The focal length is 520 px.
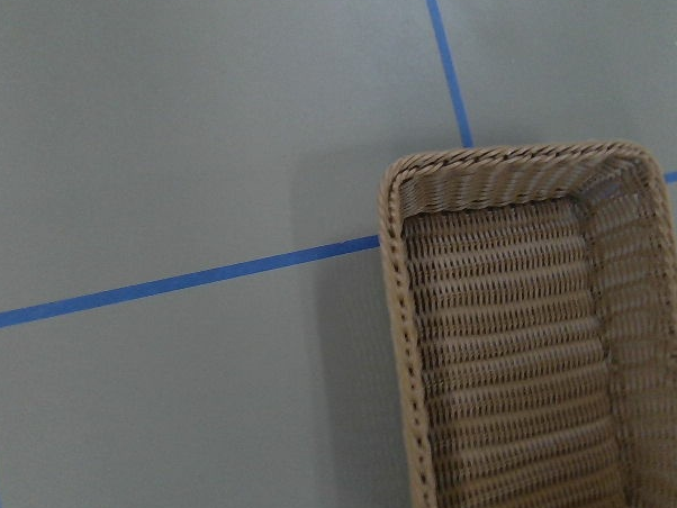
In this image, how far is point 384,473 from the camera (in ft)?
1.33

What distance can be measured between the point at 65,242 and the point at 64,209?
0.02 meters

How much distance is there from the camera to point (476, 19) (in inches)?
18.85

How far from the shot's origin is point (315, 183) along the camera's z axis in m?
0.42

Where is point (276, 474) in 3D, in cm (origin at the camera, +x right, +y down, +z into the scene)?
(-4.7, 16.5, 38.9)

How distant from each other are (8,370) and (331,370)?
22.9cm

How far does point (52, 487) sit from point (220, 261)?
0.19m

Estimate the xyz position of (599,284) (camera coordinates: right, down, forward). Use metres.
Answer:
(0.228, 0.027, 0.456)

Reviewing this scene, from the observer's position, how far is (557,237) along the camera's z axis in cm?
45.5

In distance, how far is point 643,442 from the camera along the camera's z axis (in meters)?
0.42

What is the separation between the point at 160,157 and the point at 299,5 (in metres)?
0.18

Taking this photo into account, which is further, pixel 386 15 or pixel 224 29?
pixel 386 15

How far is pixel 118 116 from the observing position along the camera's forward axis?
1.308 feet

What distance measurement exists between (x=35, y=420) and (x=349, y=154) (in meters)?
0.30

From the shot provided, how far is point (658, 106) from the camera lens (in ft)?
1.68

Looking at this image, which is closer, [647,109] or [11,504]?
[11,504]

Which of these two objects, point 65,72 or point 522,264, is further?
point 522,264

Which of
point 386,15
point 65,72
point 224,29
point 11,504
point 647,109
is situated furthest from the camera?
point 647,109

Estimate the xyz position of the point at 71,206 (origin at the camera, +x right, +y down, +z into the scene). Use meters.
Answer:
(-0.197, -0.035, 0.383)

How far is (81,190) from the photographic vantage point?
0.39m

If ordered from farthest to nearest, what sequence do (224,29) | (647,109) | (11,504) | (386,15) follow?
1. (647,109)
2. (386,15)
3. (224,29)
4. (11,504)

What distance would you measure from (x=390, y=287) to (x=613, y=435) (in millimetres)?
253

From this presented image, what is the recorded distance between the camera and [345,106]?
0.44 metres
